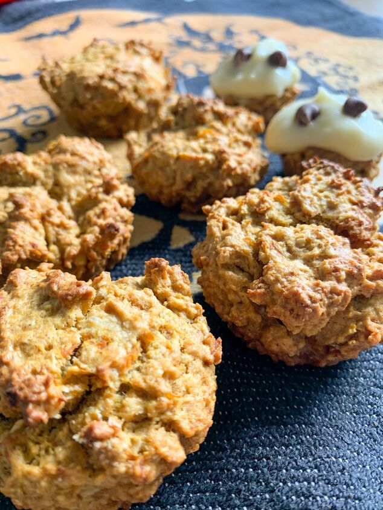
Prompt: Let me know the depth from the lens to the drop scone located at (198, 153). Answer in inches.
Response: 14.1 inches

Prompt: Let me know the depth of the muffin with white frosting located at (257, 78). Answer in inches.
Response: 16.1 inches

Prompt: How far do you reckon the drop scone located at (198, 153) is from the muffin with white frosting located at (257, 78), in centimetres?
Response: 7.7 centimetres

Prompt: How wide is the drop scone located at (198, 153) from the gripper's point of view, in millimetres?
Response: 65 millimetres

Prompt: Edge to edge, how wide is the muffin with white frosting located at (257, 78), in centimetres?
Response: 5.0 centimetres

